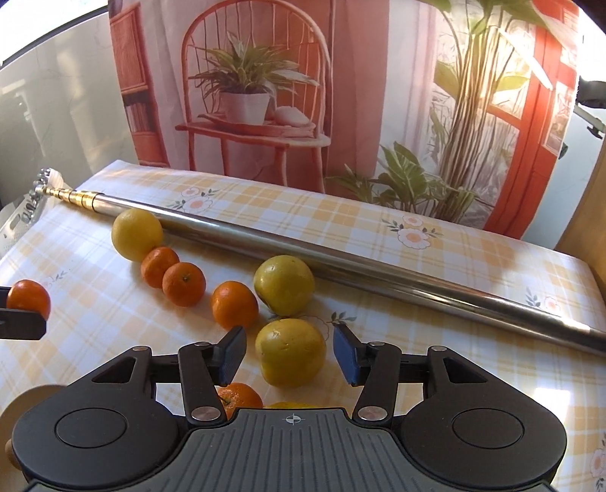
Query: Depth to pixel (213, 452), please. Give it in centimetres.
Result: 4.6 centimeters.
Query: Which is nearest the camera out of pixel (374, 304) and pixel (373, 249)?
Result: Pixel (374, 304).
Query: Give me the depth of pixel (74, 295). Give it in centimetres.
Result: 24.4 centimeters.
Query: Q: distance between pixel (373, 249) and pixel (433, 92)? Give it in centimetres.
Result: 38.0 centimeters.
